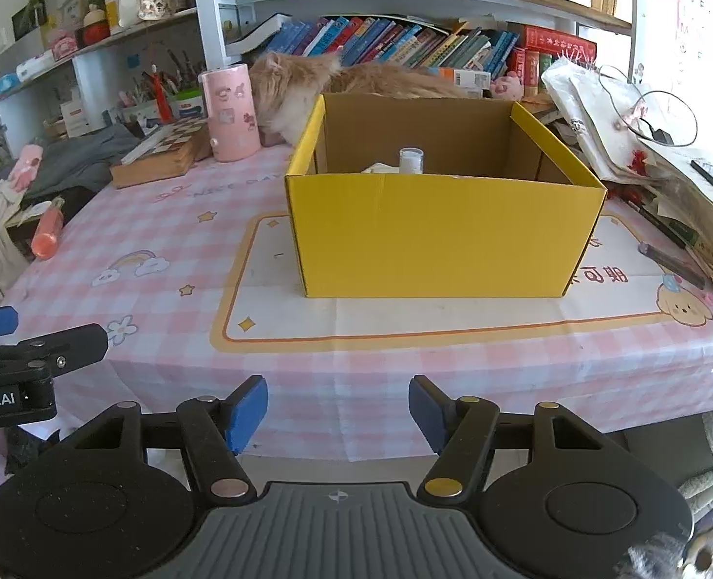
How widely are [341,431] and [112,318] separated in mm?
240

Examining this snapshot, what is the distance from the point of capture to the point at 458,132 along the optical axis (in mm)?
397

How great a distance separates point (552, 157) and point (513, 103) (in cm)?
12.0

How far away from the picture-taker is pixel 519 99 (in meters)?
0.640

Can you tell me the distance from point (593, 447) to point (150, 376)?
0.994 ft

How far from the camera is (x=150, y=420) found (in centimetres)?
7.8

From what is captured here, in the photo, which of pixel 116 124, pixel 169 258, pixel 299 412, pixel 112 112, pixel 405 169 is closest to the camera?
pixel 405 169

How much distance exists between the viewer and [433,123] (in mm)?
391

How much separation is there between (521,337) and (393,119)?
0.280m

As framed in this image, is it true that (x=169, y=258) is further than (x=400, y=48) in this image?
No

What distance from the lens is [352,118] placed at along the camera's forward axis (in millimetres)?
392

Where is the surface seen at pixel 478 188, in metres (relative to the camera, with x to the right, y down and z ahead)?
(0.080, -0.066, 0.224)

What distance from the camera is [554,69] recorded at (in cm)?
49.7

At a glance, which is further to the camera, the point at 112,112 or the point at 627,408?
the point at 112,112

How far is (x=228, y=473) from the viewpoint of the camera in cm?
5.8

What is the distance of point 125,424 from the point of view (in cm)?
6.8

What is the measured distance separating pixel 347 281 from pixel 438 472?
235 millimetres

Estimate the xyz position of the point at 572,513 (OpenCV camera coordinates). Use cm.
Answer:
(3.7, 3.7, 4.4)

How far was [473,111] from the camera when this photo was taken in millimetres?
375

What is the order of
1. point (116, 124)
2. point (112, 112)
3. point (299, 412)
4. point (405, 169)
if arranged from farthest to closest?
point (112, 112)
point (116, 124)
point (299, 412)
point (405, 169)

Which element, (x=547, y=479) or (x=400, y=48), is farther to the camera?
(x=400, y=48)

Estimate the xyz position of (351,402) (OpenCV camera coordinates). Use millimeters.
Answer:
(-3, 86, 268)

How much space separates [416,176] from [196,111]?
72.2 cm
